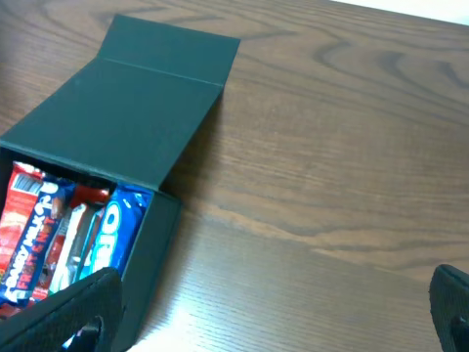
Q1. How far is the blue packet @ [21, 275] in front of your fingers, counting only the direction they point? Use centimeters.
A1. ~17.5 centimetres

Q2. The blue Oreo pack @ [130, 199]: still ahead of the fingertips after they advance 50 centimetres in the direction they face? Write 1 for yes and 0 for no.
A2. 0

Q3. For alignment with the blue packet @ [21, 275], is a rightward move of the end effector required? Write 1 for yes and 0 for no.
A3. 0

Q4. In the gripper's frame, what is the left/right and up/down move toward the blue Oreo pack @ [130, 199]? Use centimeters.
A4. left 14.9 centimetres, then down 9.1 centimetres

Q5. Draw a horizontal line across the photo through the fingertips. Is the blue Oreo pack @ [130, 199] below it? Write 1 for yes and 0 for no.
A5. 0

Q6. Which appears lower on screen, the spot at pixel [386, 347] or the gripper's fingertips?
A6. the spot at pixel [386, 347]

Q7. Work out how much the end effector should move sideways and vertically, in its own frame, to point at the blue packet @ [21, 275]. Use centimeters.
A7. left 25.7 centimetres, then down 15.6 centimetres

